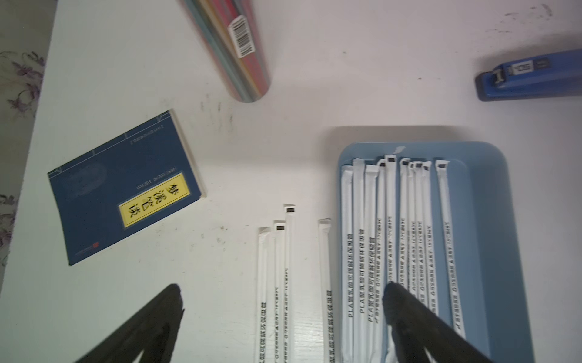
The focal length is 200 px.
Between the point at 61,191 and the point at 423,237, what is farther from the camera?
the point at 61,191

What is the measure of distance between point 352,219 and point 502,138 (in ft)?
0.725

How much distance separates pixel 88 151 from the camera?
284mm

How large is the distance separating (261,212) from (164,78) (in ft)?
0.772

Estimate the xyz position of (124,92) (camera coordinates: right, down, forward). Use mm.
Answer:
(-241, -121, 301)

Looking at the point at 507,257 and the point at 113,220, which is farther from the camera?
the point at 113,220

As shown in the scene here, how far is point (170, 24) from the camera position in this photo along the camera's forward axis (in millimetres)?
314

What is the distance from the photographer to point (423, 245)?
0.811 ft

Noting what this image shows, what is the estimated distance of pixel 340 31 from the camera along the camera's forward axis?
11.79 inches

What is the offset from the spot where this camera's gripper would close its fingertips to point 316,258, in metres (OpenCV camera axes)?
(0.036, 0.044, 0.161)

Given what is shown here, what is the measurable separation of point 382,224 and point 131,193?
32.5 centimetres

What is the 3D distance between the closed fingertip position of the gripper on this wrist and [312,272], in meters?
0.173

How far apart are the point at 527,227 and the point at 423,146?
16.2 centimetres

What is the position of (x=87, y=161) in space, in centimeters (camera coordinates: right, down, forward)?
(-27.5, -2.2, 27.9)

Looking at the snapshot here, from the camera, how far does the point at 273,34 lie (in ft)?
0.997

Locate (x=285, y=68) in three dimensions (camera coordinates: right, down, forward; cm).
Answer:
(-0.3, -15.0, 29.5)

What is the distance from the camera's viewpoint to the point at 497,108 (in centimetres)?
27.2

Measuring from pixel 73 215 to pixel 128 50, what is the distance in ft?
0.774

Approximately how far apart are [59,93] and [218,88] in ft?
0.796

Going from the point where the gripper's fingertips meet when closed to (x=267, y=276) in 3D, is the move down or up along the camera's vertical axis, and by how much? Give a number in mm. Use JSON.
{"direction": "down", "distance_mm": 64}

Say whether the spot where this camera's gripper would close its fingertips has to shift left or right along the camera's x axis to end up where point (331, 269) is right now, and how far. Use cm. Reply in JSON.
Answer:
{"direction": "right", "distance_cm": 5.4}

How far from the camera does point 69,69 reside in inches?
12.21

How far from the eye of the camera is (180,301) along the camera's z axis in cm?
9.2

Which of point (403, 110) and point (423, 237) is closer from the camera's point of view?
point (423, 237)

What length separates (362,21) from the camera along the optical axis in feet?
0.985
